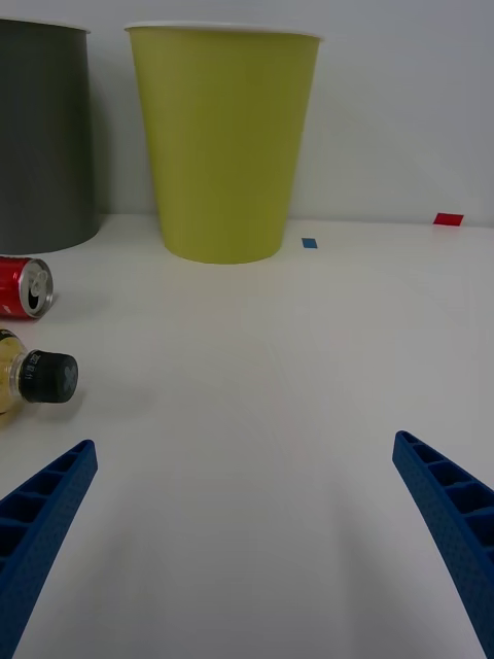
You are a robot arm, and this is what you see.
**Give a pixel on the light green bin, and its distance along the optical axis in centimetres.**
(220,144), 40 cm

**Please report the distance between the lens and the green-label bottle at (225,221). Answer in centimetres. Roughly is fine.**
This image doesn't seem to have a green-label bottle in it.

